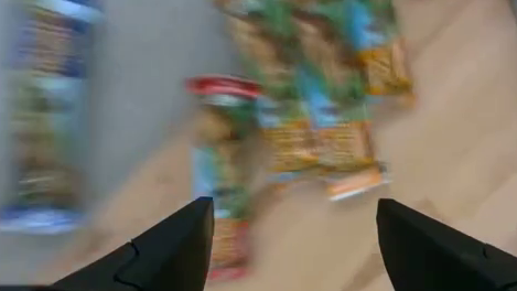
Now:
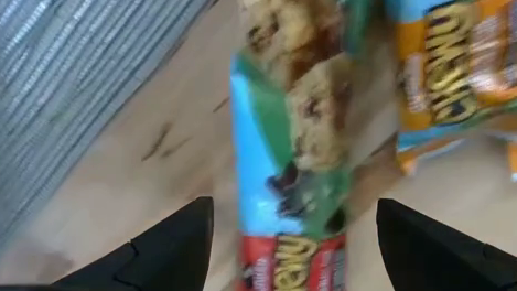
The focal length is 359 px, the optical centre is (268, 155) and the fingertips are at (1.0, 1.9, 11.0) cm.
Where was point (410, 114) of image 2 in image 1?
[270, 166]
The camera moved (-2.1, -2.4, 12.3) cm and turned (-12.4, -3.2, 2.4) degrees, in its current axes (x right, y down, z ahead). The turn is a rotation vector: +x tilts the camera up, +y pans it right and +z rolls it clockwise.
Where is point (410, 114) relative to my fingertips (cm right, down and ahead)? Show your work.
Same point in image 1: (270, 166)
Lens distortion: small
Without the rotation = (270, 166) rotated by (12.4, 3.2, -2.4) degrees = (289, 87)
Disparity in x = 289 - 410 = -121 px
Pixels from centre = 289 - 268 = 21 px
Depth = (focal length · move right - pixels from centre · move ahead) / disparity = (359 · (-2.1) - 21 · 12.3) / (-121) = (-753.9 - 258.3) / (-121) = -1012.2 / (-121) = 8.4 cm
Right of the camera = (x - centre x) · depth / focal length = (410 - 268) · 8.4 / 359 = 3.3 cm
Down from the camera = (y - centre y) · depth / focal length = (114 - 155) · 8.4 / 359 = -1.0 cm
Offset = (right, down, depth) - fingertips = (3.3, -1.0, 8.4) - (1.0, 1.9, 11.0) = (2.3, -2.9, -2.6) cm
Between the fingers? no
